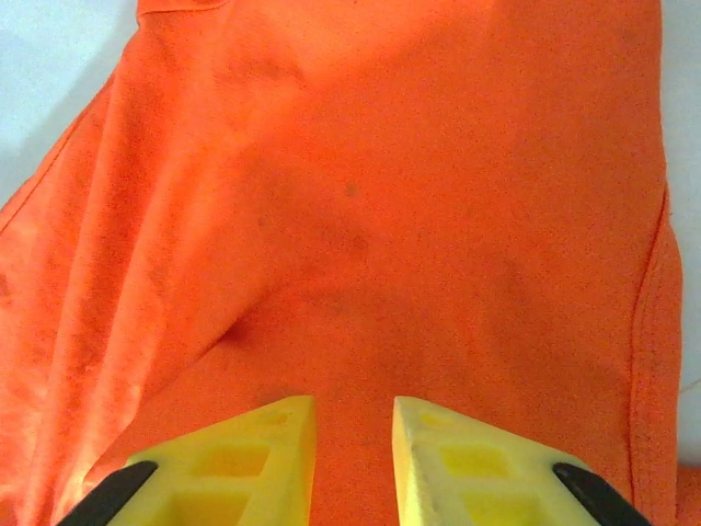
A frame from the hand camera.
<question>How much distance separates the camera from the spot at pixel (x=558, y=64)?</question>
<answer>143 millimetres</answer>
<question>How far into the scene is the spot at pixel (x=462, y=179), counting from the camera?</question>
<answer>161 millimetres</answer>
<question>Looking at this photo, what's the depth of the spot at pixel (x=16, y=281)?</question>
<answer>249 millimetres</answer>
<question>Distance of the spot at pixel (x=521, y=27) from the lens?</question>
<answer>145 millimetres</answer>
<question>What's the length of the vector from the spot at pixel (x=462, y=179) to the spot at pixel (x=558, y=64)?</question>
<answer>48 millimetres</answer>
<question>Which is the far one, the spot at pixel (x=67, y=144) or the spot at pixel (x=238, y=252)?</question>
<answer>the spot at pixel (x=67, y=144)</answer>
